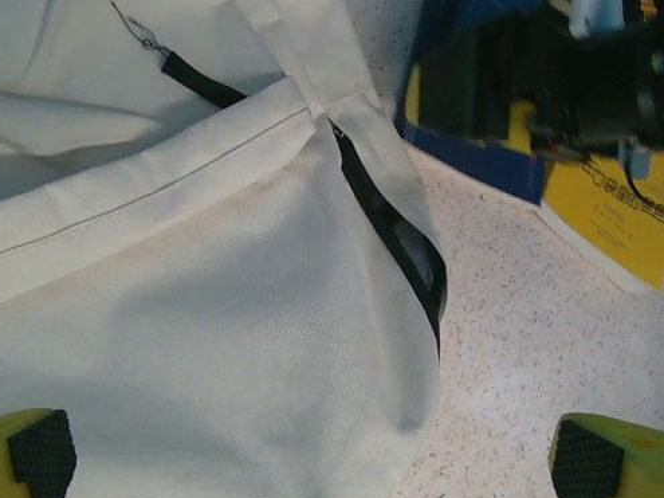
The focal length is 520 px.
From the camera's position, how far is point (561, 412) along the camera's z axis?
16.34 inches

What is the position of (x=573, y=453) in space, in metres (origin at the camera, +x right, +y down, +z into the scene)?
(0.040, 0.034, 0.089)

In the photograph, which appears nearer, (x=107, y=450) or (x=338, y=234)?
(x=107, y=450)

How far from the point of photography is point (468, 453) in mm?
367

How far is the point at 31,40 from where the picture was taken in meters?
0.222

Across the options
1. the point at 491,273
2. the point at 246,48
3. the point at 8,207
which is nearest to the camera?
the point at 8,207

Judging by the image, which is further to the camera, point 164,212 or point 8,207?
point 164,212

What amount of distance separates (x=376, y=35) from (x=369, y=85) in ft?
0.181

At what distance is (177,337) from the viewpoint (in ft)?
0.764

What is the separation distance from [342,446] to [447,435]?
0.151m

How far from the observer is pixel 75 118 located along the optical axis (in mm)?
226

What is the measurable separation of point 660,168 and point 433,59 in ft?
0.975

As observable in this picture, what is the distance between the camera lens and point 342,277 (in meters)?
0.271

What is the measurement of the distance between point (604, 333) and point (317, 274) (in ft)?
0.994

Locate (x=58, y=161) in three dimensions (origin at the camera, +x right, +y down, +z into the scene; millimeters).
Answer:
(-119, -38, 220)

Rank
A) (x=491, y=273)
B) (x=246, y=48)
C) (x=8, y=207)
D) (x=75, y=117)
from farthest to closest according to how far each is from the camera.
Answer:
(x=491, y=273), (x=246, y=48), (x=75, y=117), (x=8, y=207)

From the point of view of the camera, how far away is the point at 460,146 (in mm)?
361

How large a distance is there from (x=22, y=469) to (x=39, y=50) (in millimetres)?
208

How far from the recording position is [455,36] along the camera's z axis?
0.930 ft

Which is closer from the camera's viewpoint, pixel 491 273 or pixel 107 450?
pixel 107 450

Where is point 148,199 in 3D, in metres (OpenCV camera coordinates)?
(-0.083, -0.022, 0.230)

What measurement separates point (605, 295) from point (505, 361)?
0.129 m

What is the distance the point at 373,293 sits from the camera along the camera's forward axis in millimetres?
278
